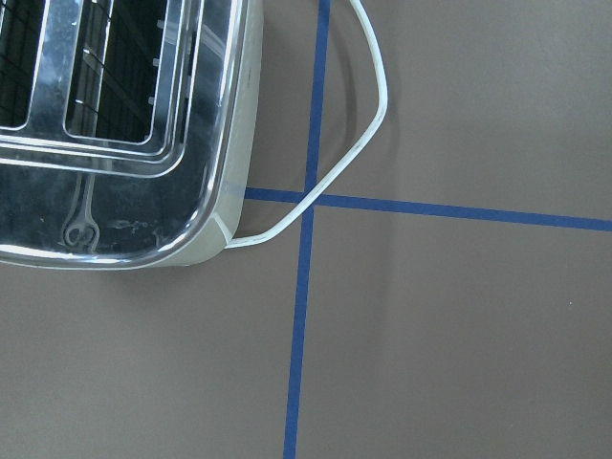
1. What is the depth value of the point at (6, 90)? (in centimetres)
23.5 centimetres
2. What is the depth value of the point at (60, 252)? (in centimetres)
19.0 centimetres
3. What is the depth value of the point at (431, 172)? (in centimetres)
39.3 centimetres
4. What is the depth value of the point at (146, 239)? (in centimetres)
19.3 centimetres
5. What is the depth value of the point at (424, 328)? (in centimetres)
38.4 centimetres
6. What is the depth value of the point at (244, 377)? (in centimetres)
37.0 centimetres
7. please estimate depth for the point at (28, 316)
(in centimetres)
36.0 centimetres
